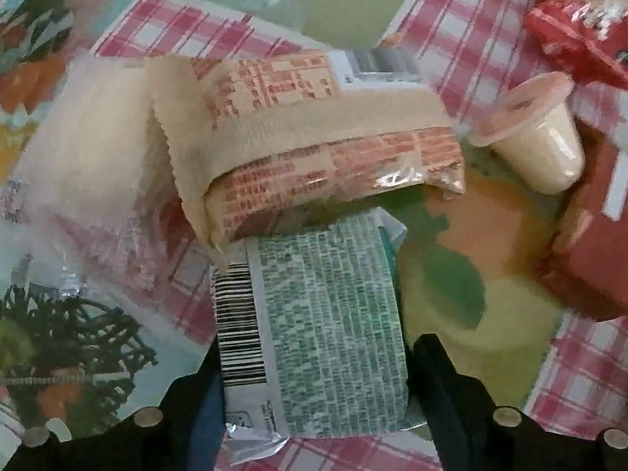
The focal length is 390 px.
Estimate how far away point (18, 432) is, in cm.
11.8
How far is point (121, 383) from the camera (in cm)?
12.9
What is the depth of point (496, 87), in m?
0.15
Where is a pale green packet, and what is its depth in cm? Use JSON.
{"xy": [312, 349], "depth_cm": 9.9}
